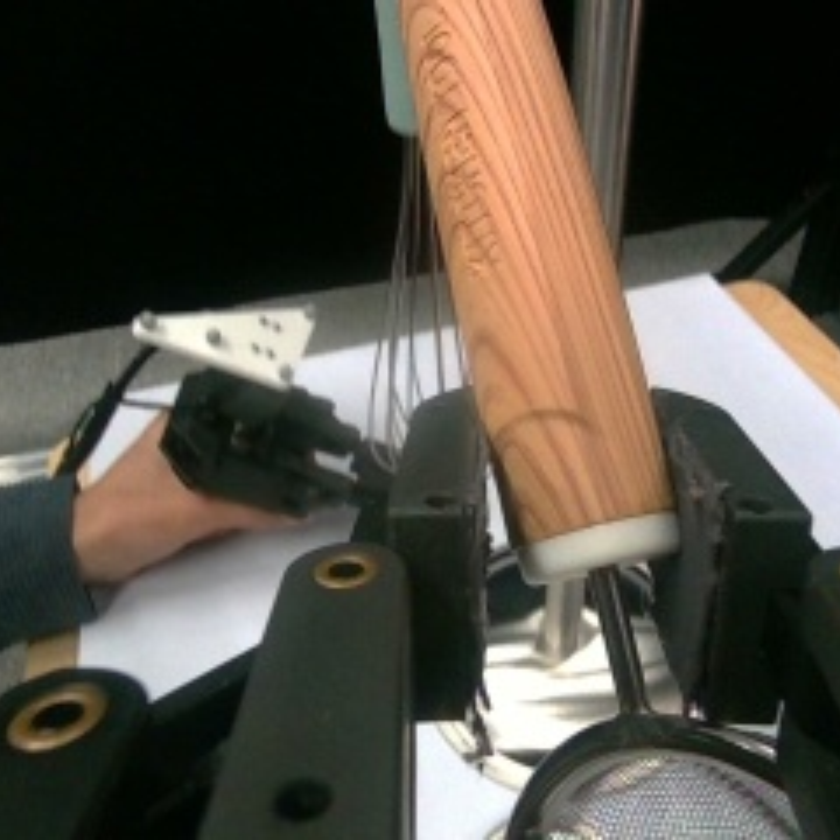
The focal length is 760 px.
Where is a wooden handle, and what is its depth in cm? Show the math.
Location: (533, 271)
Edges: (454, 278), (607, 241)
Span in the image = sqrt((607 - 454)^2 + (278 - 241)^2) = 157 px
Real span ≈ 2.2 cm
Distance = focal length * real span / span in the image = 760 * 2.2 / 157 = 10.6 cm
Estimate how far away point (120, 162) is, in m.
1.199
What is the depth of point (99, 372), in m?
1.541
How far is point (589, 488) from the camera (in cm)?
9.3
